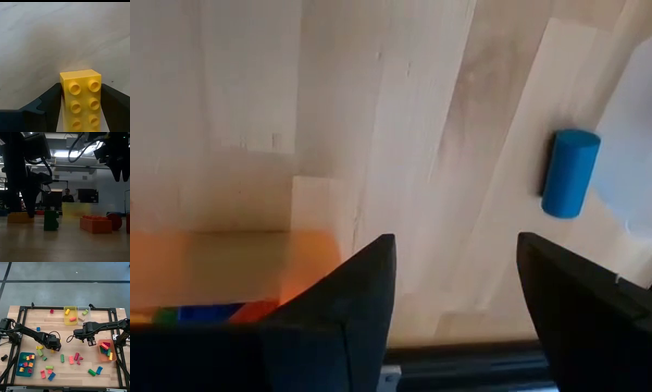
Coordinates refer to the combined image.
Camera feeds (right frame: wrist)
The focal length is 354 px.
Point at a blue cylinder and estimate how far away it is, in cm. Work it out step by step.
Position in the image: (569, 172)
Edge pixels: (553, 217), (577, 128)
Apparent size = √((577 − 553)² + (217 − 128)²) = 92 px
Actual size ≈ 6.6 cm
Distance from the camera = focal length × actual size ÷ apparent size = 354 × 6.6 ÷ 92 = 25.4 cm
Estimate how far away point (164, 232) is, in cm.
23.2
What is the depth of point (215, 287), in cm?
19.6
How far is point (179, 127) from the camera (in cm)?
19.9
